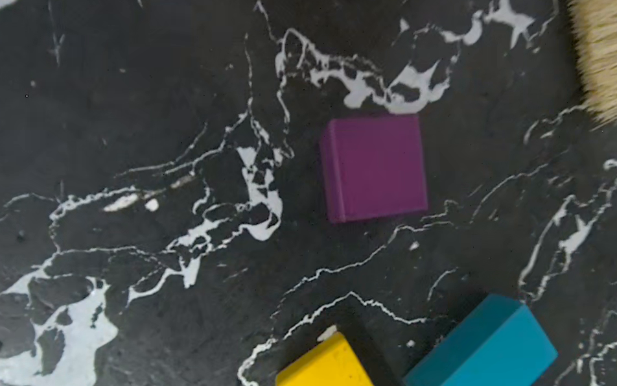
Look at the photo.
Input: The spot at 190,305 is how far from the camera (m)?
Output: 0.158 metres
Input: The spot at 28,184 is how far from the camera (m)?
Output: 0.158 metres
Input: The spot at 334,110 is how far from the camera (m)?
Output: 0.166 metres
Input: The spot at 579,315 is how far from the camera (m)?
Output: 0.167 metres
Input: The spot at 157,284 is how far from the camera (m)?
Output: 0.158 metres
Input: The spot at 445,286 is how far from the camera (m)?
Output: 0.164 metres
